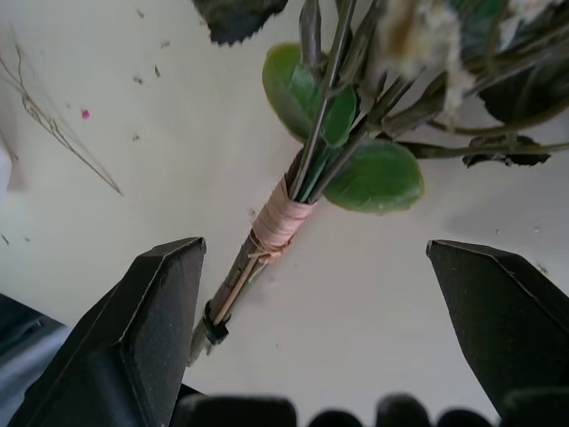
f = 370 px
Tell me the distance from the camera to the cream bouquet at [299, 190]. Depth: 9.5 centimetres.
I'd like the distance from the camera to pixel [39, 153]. Around 18.2 centimetres.
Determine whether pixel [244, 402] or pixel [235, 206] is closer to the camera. The nearer one is pixel [244, 402].
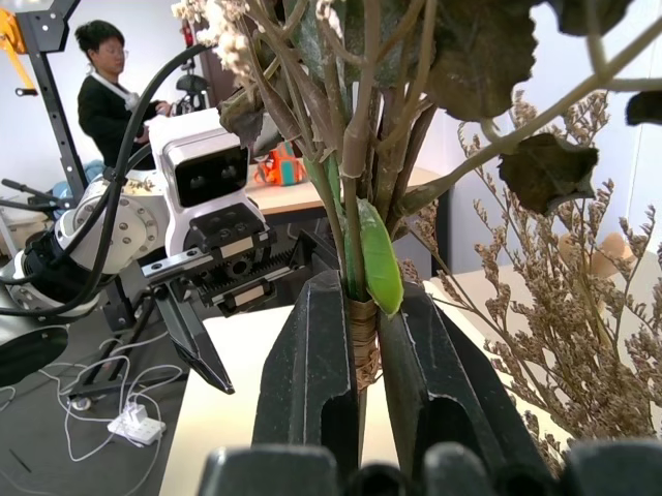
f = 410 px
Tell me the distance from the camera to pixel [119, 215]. Depth: 27.9 centimetres.
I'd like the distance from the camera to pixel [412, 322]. Around 7.4 centimetres.
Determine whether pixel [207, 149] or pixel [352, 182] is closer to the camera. The nearer one is pixel [352, 182].
